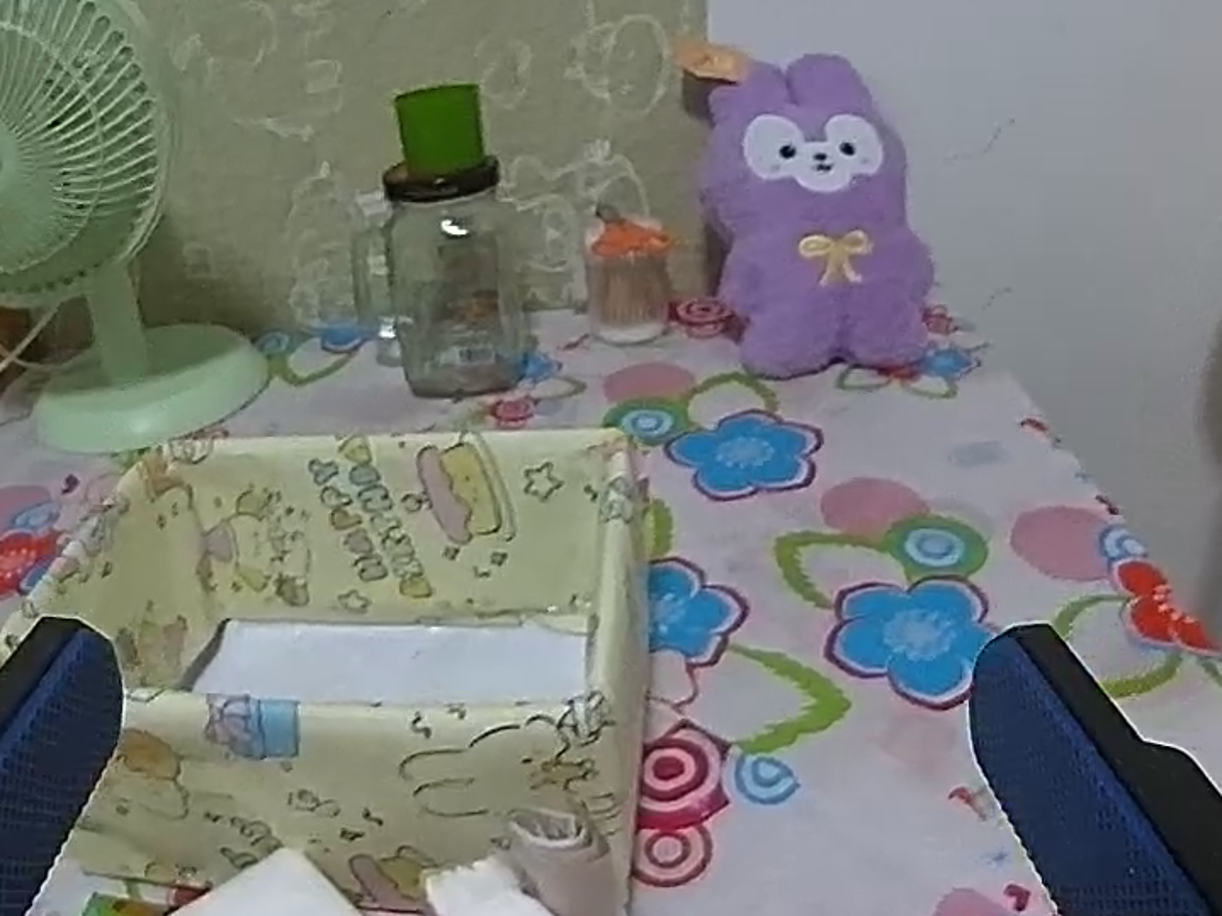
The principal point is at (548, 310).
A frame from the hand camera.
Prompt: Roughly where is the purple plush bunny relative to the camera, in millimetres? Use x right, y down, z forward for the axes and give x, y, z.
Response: (162, -107, 636)

